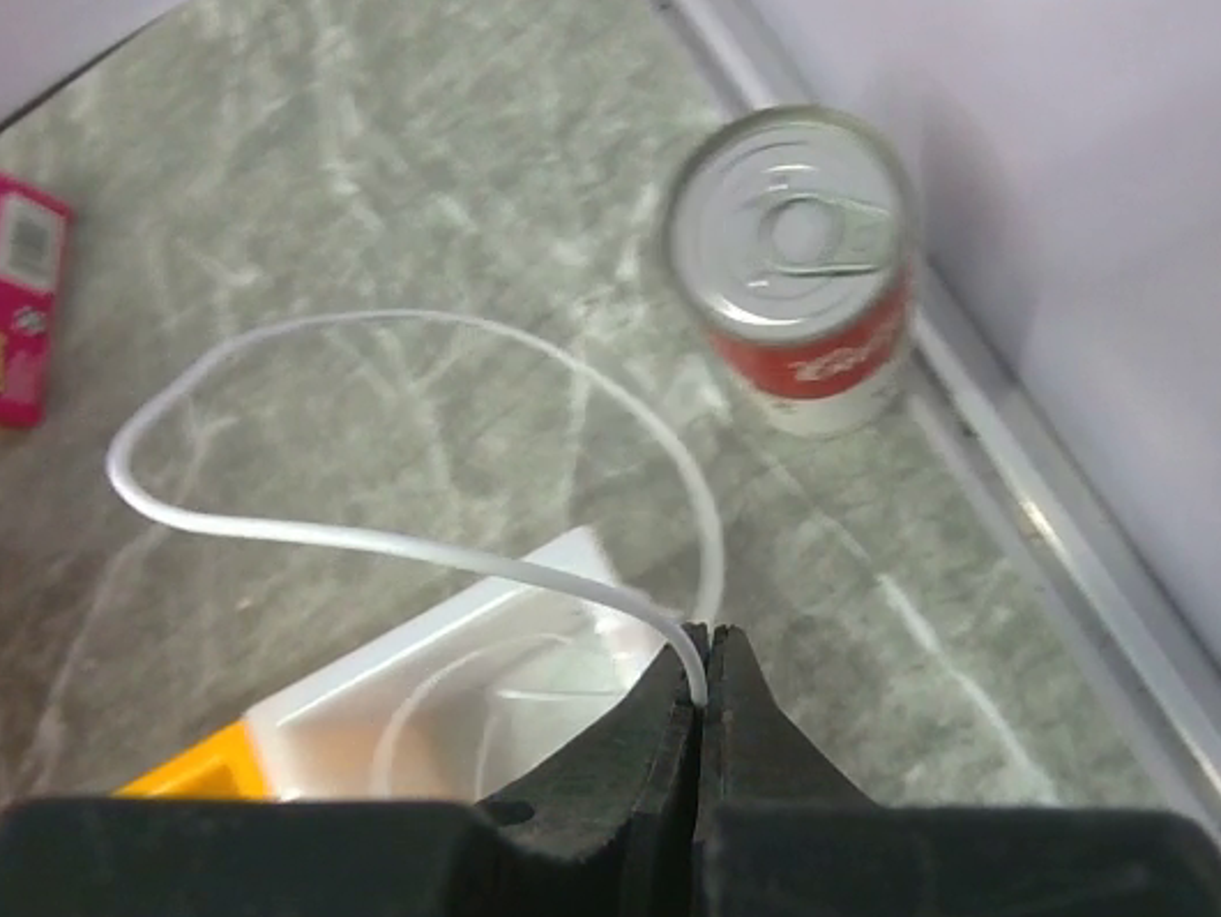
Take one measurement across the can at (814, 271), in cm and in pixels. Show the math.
Real size ≈ 6.4 cm
Edges: (669, 271), (908, 271)
Apparent size = 908 - 669 = 239 px
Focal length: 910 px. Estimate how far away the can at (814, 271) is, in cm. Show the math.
Depth = focal length · real size / apparent size = 910 · 6.4 / 239 = 24.4 cm
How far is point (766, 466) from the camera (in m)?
0.332
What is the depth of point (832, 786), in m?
0.084
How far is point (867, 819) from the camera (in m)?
0.033
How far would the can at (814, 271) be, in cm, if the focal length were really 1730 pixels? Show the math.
Depth = focal length · real size / apparent size = 1730 · 6.4 / 239 = 46.3 cm
